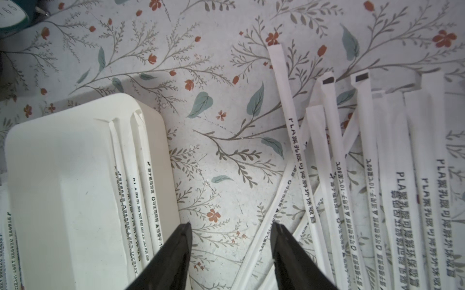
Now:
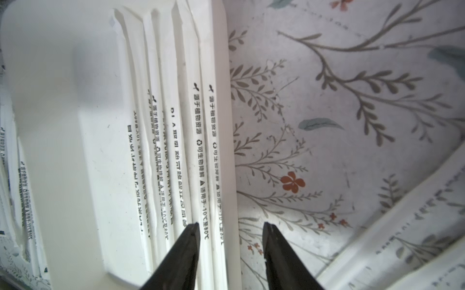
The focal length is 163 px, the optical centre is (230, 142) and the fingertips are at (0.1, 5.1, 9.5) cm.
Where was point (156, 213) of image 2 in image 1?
[125, 254]
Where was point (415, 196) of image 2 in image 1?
[270, 213]
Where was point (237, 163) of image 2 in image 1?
[180, 208]
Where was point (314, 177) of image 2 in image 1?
[224, 210]
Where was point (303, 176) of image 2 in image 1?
[218, 210]
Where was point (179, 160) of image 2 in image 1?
[141, 212]
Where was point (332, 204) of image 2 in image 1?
[236, 225]
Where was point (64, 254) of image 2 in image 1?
out of view
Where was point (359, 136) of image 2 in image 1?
[241, 184]
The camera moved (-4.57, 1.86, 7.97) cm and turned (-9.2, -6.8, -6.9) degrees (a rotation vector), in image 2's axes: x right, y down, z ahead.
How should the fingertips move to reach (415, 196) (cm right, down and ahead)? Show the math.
In image 1: (270, 213)
Lens distortion: small
Without the rotation = (270, 213) rotated by (9.2, 6.8, 6.9) degrees = (281, 191)
Disparity in x = 281 − 415 = -134 px
Pixels from centre = 281 − 230 = 51 px
Depth = (focal length × move right − pixels from centre × move ahead) ÷ disparity = (163 × (-4.57) − 51 × 7.97) ÷ (-134) = (-744.91 − 406.47) ÷ (-134) = -1151.38 ÷ (-134) = 8.6 cm
Right of the camera ≈ 9.8 cm
Down from the camera ≈ 2.6 cm
Offset = (right, down, depth) − fingertips = (9.8, 2.6, 8.6) − (0.1, 5.1, 9.5) = (9.7, -2.5, -0.9) cm
Would the fingertips close on that exact spot? no
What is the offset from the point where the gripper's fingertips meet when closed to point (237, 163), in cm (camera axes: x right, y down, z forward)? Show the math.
In image 1: (180, 208)
Lens distortion: small
Without the rotation = (180, 208) rotated by (9.2, 6.8, 6.9) degrees = (197, 173)
Disparity in x = 197 − 237 = -40 px
Pixels from centre = 197 − 230 = -33 px
Depth = (focal length × move right − pixels from centre × move ahead) ÷ disparity = (163 × (-4.57) − (-33) × 7.97) ÷ (-40) = (-744.91 − (-263.01)) ÷ (-40) = -481.9 ÷ (-40) = 12.0 cm
Right of the camera ≈ 0.6 cm
Down from the camera ≈ 1.4 cm
Offset = (right, down, depth) − fingertips = (0.6, 1.4, 12.0) − (0.1, 5.1, 9.5) = (0.5, -3.7, 2.5) cm
Would the fingertips close on that exact spot? no
